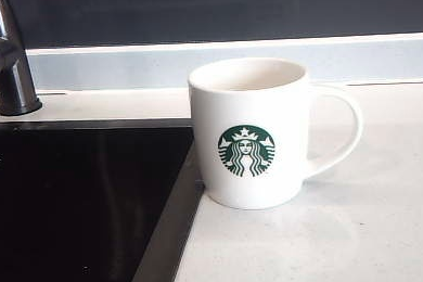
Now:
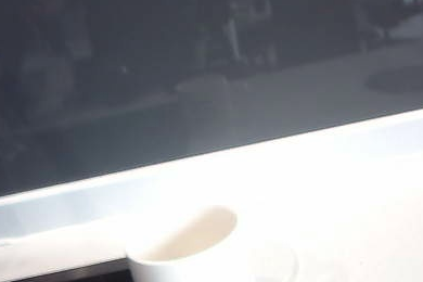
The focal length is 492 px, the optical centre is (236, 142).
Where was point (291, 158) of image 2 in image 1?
[356, 59]
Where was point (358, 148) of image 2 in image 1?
out of view
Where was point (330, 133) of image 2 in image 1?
[402, 39]
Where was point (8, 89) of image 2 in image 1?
out of view
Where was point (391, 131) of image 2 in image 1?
out of view
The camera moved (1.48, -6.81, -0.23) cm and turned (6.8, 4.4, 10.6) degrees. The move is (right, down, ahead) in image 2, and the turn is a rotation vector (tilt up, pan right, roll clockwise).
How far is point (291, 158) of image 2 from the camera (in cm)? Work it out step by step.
In image 1: (356, 59)
Lens distortion: small
Without the rotation = (356, 59) rotated by (-6.8, -4.4, -10.6) degrees = (304, 102)
Shift in y = 102 - 158 = -56 px
Pixels from centre = 102 - 142 = -40 px
Depth = (focal length × move down - pixels from centre × move ahead) / shift = (492 × (-6.81) - (-40) × (-0.23)) / (-56) = (-3350.52 - 9.2) / (-56) = -3359.72 / (-56) = 60.0 cm
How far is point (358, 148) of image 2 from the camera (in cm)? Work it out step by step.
In image 1: out of view, so can't triangulate
Depth ≈ 59.3 cm
